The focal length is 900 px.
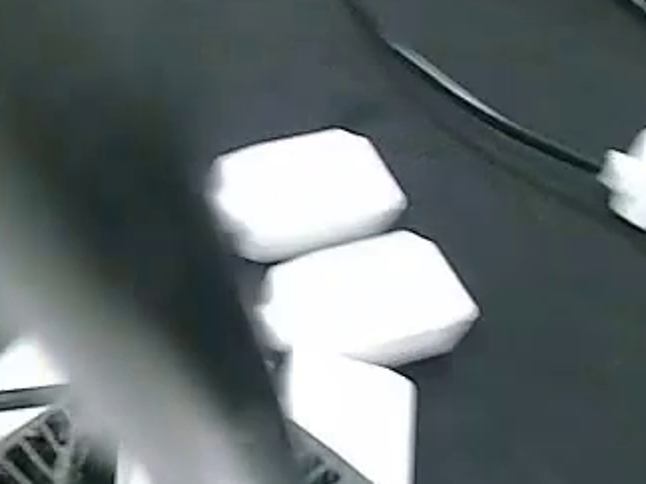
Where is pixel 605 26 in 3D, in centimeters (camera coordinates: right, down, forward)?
(10.2, -7.9, 34.8)

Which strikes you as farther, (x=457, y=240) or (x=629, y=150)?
(x=629, y=150)

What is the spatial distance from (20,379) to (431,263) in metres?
0.109

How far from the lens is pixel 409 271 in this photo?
0.785 feet

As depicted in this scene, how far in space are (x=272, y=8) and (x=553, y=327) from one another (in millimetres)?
143

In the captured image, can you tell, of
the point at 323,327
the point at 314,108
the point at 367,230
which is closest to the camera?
the point at 323,327

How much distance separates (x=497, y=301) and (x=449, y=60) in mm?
97

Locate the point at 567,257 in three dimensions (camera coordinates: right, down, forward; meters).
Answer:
(0.072, 0.005, 0.279)

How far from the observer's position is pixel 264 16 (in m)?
0.312

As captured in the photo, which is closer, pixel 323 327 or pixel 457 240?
pixel 323 327

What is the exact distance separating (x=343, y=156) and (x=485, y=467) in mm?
91

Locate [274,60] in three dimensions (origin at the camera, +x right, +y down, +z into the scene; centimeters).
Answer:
(-1.6, -6.0, 30.1)

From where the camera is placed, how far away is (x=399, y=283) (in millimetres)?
237

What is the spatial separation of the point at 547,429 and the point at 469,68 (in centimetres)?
13.2

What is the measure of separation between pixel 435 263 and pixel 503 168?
6.6cm

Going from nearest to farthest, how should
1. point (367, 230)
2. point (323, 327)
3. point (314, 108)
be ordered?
point (323, 327) → point (367, 230) → point (314, 108)

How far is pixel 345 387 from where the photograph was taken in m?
0.217

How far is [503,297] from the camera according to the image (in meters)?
0.265

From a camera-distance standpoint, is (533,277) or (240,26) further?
(240,26)

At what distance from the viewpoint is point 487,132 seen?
303mm

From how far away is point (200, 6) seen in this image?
1.011ft

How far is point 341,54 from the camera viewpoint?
1.014 ft

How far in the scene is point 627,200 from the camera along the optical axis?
0.293 m
